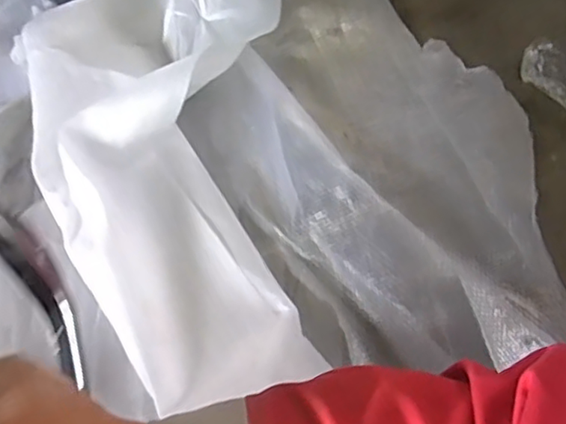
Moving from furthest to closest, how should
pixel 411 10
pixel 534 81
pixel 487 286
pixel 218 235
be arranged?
1. pixel 411 10
2. pixel 534 81
3. pixel 218 235
4. pixel 487 286

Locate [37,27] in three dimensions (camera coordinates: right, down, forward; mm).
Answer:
(-485, -371, 1305)

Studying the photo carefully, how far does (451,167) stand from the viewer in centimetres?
110.4

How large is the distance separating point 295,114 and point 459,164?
1.116 ft

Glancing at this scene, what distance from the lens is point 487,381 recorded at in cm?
32.1

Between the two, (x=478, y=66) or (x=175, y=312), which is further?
(x=478, y=66)

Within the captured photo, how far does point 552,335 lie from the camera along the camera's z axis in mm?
873

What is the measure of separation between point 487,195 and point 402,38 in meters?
0.495

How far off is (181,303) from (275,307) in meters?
0.150

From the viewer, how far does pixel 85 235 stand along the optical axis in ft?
3.334

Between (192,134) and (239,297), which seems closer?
(239,297)

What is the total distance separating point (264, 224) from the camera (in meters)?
1.076

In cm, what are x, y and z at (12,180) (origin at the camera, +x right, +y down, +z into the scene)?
(-49.9, -5.7, 121.1)

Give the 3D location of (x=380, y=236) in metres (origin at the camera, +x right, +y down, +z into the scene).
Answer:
(0.162, 0.041, 0.965)

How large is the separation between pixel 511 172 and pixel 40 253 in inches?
36.57

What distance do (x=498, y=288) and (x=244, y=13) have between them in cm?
83.9

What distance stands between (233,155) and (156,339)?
1.442 ft

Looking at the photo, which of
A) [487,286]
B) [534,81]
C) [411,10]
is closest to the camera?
[487,286]

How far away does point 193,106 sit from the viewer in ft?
4.297

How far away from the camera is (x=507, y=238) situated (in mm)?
995

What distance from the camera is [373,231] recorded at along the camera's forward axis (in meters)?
0.977

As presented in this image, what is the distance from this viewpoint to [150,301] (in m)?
0.947
